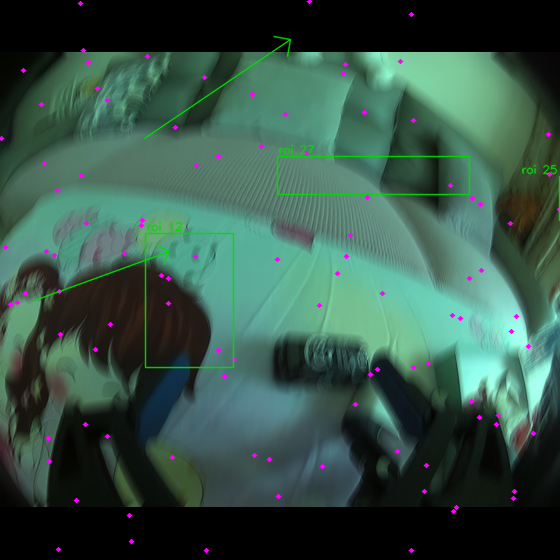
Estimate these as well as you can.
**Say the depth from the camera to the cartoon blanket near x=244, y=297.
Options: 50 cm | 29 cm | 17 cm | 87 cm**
17 cm

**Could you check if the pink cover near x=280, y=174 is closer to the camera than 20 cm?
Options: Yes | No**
No

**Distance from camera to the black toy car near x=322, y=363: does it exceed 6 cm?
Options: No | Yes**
Yes

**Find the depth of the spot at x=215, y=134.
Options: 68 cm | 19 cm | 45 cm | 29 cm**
45 cm

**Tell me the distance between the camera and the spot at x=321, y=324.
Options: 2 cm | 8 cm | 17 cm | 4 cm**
17 cm

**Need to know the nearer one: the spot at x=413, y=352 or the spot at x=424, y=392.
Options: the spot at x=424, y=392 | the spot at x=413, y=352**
the spot at x=424, y=392

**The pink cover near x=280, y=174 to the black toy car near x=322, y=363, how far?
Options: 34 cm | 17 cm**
34 cm

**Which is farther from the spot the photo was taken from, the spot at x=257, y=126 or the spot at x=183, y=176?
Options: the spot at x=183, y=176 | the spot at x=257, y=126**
the spot at x=257, y=126

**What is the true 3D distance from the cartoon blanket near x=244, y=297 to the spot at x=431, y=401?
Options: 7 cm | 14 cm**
14 cm

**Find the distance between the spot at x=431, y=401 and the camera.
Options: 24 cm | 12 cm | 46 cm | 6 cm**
6 cm

